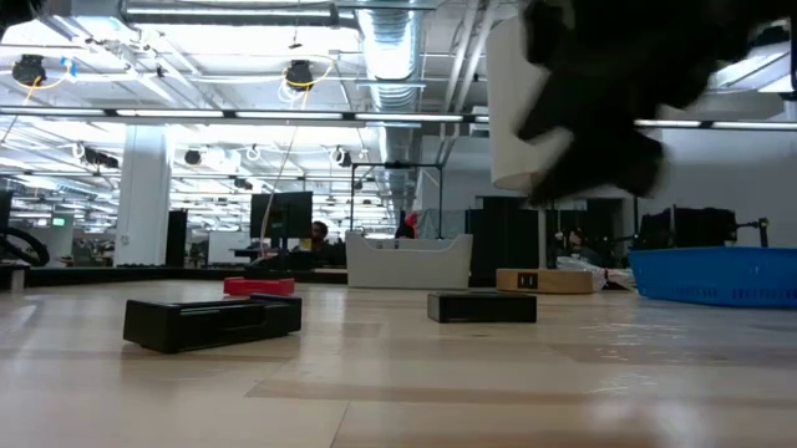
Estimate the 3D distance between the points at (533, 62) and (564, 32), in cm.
2.9
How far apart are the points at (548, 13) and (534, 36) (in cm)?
1.9
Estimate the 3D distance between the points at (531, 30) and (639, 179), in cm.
11.4
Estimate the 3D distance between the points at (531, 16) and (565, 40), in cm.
8.0
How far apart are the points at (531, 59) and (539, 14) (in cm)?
3.1
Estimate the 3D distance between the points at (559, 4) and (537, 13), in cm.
1.4
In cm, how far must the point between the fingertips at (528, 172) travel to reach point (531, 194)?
2.4
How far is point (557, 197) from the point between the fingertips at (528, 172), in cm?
2.8
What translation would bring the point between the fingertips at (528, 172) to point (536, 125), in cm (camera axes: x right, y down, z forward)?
-0.5, -1.8, -2.4
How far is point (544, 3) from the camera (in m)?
0.234
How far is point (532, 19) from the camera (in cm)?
24.9
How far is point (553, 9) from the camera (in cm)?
23.7
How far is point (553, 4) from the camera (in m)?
0.235
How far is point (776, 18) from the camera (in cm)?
25.3
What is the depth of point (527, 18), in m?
0.249
